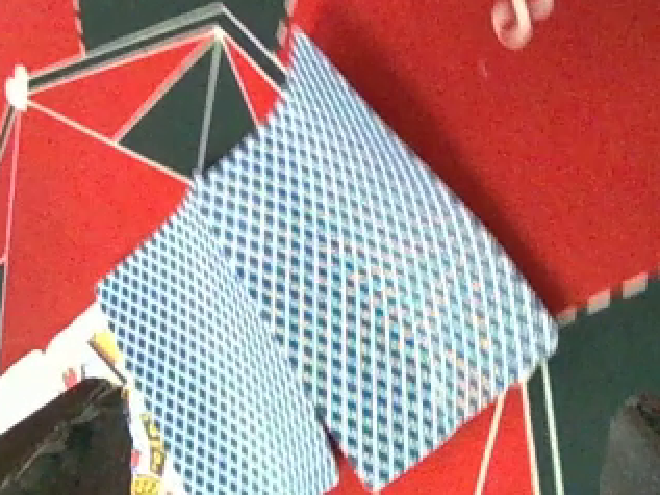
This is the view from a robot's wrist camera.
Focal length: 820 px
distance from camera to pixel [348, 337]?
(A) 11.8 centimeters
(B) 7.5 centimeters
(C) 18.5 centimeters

C

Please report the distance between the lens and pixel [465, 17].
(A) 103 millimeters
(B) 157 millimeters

B

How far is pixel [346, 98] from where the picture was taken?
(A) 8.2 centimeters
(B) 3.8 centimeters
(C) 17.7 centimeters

C

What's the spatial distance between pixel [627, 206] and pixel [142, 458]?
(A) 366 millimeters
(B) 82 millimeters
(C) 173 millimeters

C

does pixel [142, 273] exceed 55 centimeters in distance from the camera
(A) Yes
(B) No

B

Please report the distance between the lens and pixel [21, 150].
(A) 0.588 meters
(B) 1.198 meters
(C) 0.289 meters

C

